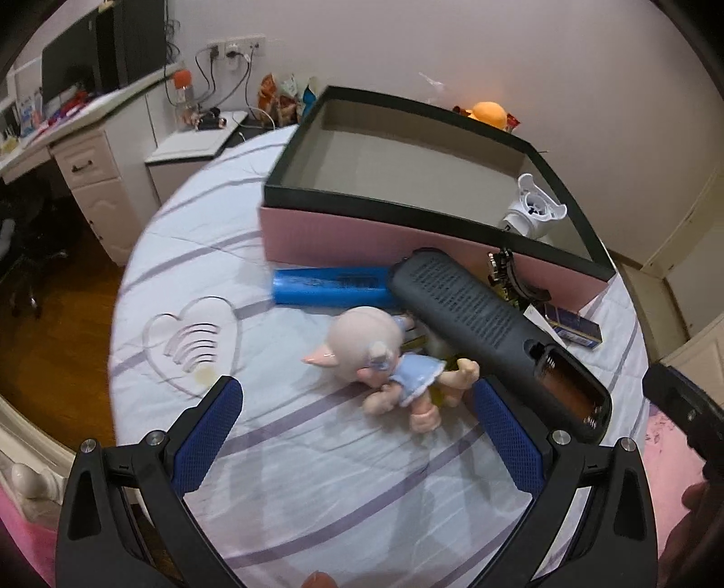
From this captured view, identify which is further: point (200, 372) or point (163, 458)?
point (200, 372)

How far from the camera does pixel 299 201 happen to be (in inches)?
5.65

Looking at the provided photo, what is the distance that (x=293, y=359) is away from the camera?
0.146 meters

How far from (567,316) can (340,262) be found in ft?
0.614

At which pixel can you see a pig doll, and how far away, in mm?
[385, 357], 114 mm

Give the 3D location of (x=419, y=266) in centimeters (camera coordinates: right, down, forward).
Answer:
(3.2, -1.6, 13.7)

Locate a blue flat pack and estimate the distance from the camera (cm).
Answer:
(331, 286), 16.2 cm

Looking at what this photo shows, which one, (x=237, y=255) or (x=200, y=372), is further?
(x=237, y=255)

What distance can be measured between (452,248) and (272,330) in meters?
0.117

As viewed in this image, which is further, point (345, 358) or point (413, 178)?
point (413, 178)

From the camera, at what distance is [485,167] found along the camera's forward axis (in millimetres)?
310

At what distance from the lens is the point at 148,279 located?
154 mm

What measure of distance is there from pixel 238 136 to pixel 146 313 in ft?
3.183

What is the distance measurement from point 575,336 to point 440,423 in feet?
0.471

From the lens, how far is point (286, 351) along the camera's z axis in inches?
5.80

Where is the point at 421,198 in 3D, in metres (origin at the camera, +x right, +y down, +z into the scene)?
(0.061, -0.092, 0.240)

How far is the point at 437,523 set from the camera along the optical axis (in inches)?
4.10

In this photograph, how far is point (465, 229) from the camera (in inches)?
5.87

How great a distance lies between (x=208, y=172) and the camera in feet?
0.747
